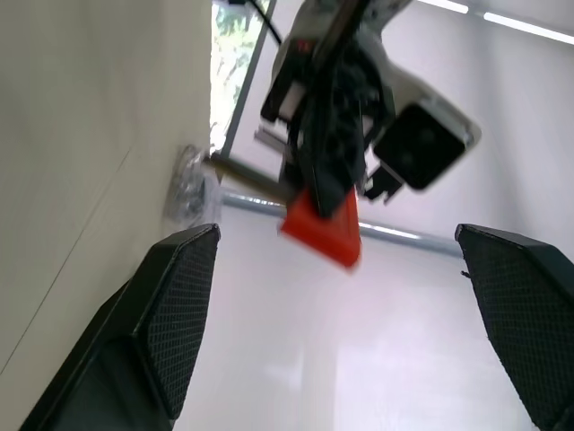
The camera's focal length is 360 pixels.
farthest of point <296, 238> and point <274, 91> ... Point <274, 91>
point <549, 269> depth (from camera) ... 0.07 m
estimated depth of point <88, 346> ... 0.06 m
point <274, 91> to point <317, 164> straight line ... 0.06 m
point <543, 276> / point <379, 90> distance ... 0.13 m
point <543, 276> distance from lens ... 0.07 m
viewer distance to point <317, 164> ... 0.14 m
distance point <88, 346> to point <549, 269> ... 0.08 m
